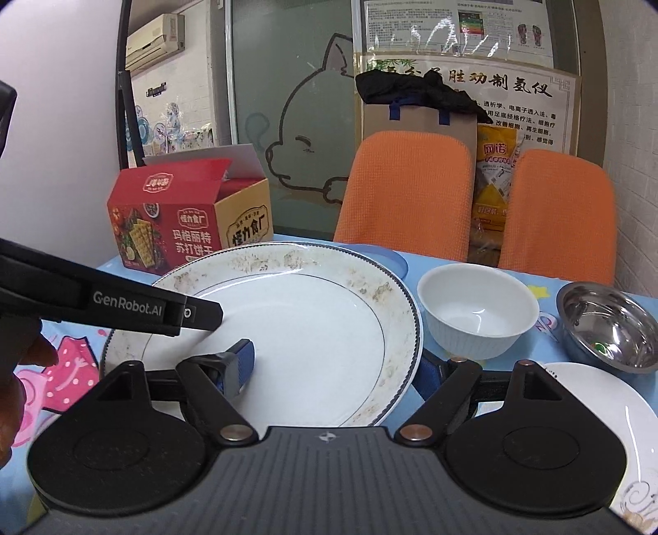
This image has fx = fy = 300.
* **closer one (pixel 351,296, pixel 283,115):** Pixel 351,296
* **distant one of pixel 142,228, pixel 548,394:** Pixel 142,228
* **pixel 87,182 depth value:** 49.4cm
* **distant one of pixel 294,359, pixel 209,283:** Pixel 209,283
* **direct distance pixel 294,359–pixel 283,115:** 145.7cm
